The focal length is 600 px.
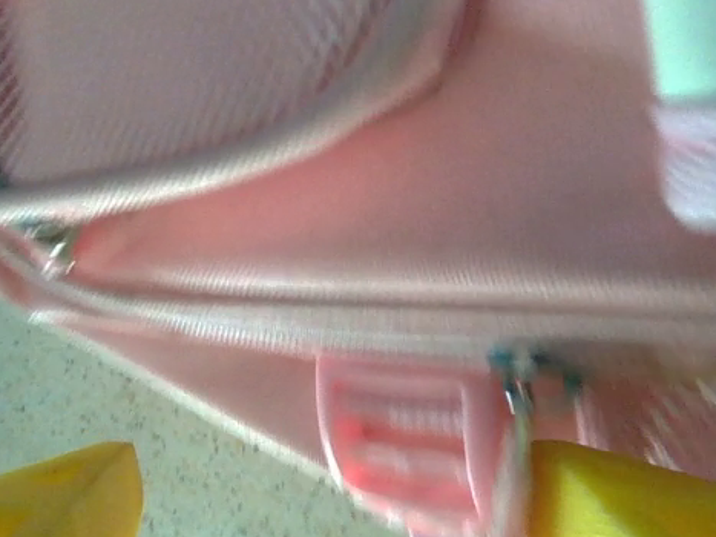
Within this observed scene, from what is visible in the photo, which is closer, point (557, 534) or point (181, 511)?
point (557, 534)

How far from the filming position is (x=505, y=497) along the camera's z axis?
9.4cm

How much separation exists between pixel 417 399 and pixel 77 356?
0.187m

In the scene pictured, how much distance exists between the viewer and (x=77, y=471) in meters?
0.078

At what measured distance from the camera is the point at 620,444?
0.339 ft

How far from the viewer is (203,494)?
21.8cm

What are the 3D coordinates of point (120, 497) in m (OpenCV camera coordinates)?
(-0.034, 0.033, 0.086)

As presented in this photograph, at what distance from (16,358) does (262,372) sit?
196 mm

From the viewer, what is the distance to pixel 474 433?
0.314ft

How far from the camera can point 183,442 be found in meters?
0.217

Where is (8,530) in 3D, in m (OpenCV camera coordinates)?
(-0.041, 0.031, 0.069)

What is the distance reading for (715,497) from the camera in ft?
0.244

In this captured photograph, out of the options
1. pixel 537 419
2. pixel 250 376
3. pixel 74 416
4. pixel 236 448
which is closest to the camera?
pixel 537 419

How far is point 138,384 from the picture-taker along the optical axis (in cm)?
22.2

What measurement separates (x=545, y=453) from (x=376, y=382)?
3.0cm

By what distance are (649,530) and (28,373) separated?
0.268 metres

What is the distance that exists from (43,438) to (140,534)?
6.8cm

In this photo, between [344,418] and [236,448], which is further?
[236,448]

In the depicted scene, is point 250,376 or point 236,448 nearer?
point 250,376

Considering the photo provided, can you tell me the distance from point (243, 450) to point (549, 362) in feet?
0.442

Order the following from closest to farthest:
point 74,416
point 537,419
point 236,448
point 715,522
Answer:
1. point 715,522
2. point 537,419
3. point 236,448
4. point 74,416

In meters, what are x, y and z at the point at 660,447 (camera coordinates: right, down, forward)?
(0.051, 0.030, 0.104)

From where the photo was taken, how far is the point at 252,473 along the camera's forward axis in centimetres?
20.1
